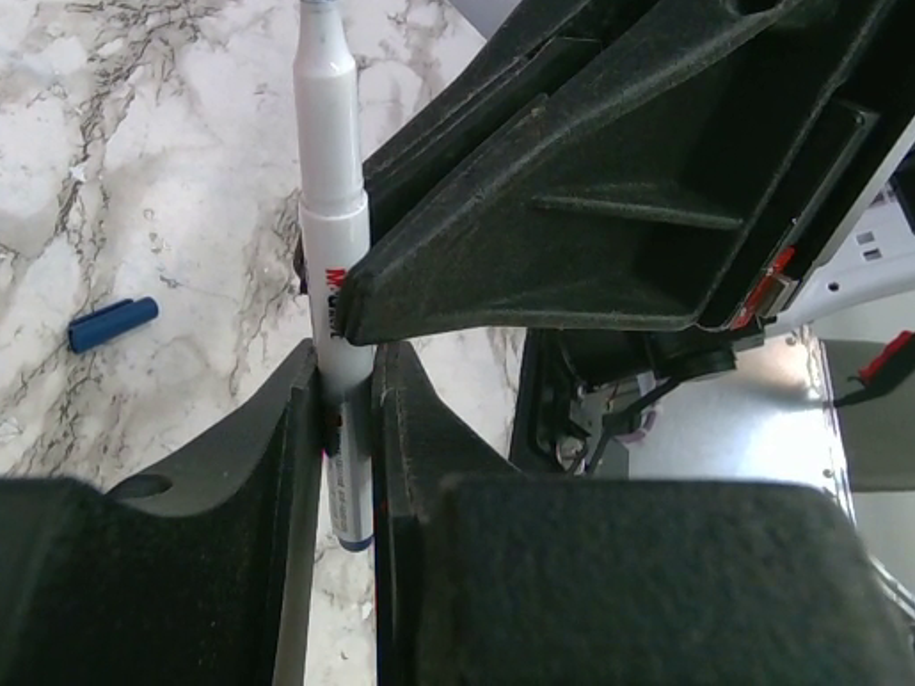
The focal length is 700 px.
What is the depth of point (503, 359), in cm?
48.7
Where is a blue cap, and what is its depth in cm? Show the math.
Position in the image: (107, 322)
Edge pixels: (68, 340), (153, 302)
Span in pixels = √((153 − 68)² + (340 − 302)²) = 93 px
True span ≈ 3.9 cm
Depth = focal length × true span / span in pixels = 700 × 3.9 / 93 = 29.4 cm
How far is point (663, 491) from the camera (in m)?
0.034
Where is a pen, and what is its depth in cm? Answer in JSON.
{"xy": [333, 198], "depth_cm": 9.7}
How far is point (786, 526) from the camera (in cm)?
3.3
